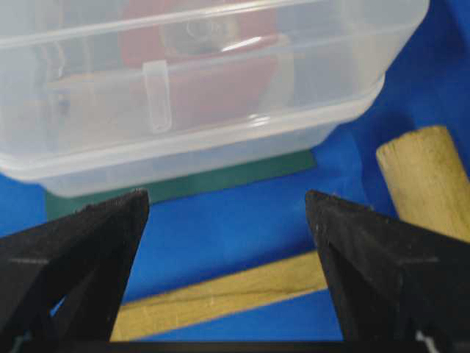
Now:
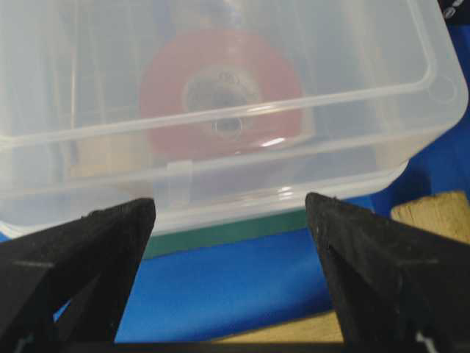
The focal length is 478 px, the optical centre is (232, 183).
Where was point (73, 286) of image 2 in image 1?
on the gripper
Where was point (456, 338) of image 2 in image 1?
on the gripper
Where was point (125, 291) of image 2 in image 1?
on the gripper
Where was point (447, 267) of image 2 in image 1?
on the gripper
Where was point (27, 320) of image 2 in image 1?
on the gripper
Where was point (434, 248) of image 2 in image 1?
on the gripper
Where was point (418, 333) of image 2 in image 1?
on the gripper
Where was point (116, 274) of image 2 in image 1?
on the gripper
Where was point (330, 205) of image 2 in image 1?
on the gripper
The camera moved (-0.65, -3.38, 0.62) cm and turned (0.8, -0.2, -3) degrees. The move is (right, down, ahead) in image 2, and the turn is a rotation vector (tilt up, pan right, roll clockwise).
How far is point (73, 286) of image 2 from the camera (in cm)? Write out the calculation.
Same point in image 1: it moves with the camera, so can't triangulate
Depth by eye ≈ 9.7 cm
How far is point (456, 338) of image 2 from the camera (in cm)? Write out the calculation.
Same point in image 1: it moves with the camera, so can't triangulate
Depth by eye ≈ 7.7 cm
